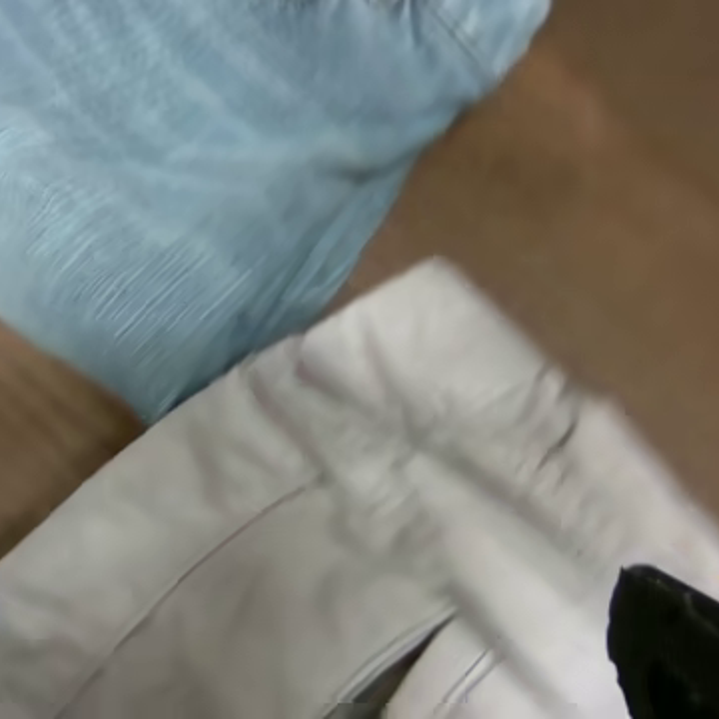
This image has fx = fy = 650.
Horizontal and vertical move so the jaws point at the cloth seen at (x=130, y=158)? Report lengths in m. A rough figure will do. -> left: 0.06, then up: 0.04
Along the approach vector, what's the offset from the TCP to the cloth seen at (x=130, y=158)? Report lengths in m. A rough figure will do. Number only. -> 0.15
